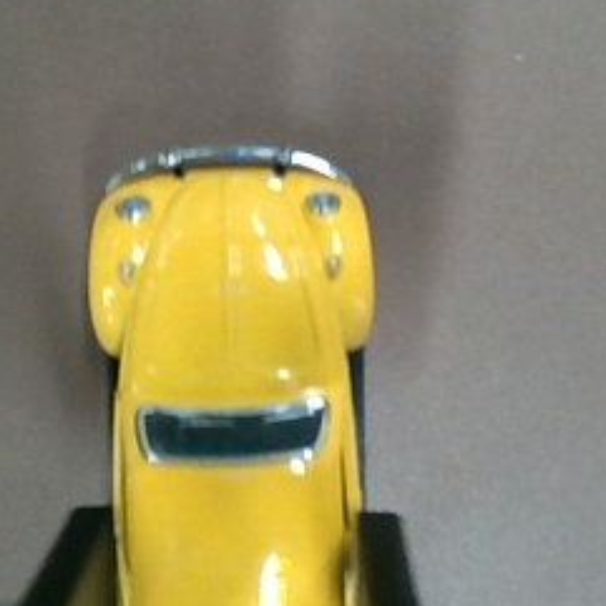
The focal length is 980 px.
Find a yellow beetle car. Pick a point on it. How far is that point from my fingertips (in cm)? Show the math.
Where the fingertips would meet: at (241, 566), depth ≈ 16.4 cm
Yellow beetle car: at (230, 260), depth ≈ 14.1 cm
Forward = object depth - fingertip depth = 14.1 - 16.4 = -2.3 cm
Right of the fingertips ≈ 0.0 cm
Down from the fingertips ≈ -5.3 cm
Straight-line distance = √(forward² + right² + down²) = √((-2.3)² + 0.0² + (-5.3)²) = 5.8 cm
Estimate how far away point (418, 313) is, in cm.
17.2
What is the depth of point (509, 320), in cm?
17.3
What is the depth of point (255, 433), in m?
0.140
